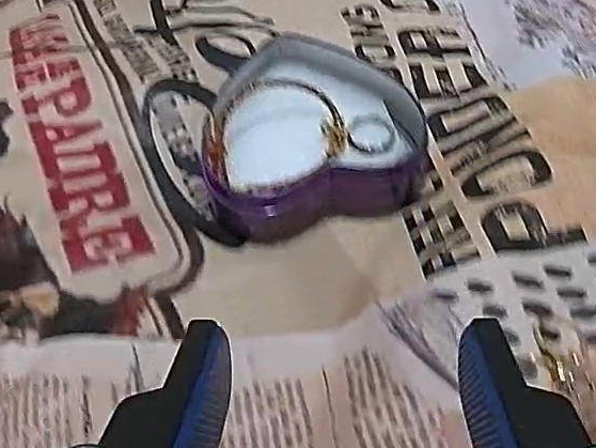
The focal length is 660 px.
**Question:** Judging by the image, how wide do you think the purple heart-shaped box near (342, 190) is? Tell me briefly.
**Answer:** 4.0 in wide.

